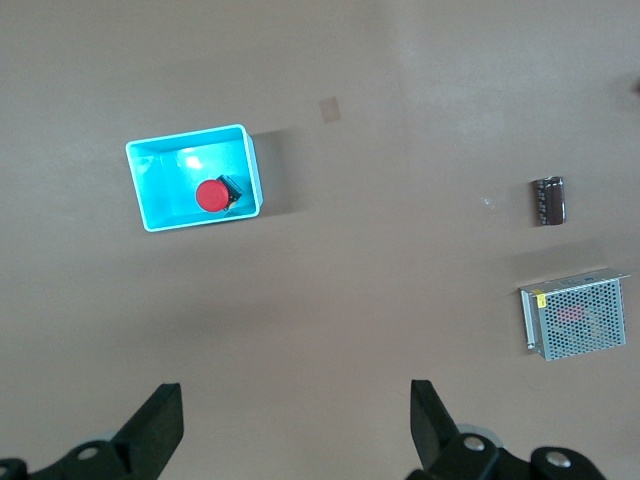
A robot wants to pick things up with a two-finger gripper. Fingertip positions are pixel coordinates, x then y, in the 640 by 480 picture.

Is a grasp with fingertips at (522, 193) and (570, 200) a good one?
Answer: Yes

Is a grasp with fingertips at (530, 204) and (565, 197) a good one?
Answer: Yes

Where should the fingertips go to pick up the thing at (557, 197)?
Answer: [[522, 201], [573, 196]]

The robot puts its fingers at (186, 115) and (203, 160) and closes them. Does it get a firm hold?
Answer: Yes

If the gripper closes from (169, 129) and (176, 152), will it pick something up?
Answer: Yes

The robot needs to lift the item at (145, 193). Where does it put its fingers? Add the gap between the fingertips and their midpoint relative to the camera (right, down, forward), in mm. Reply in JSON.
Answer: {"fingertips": [[192, 126], [196, 148]], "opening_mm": 28, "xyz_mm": [-161, -134, 484]}

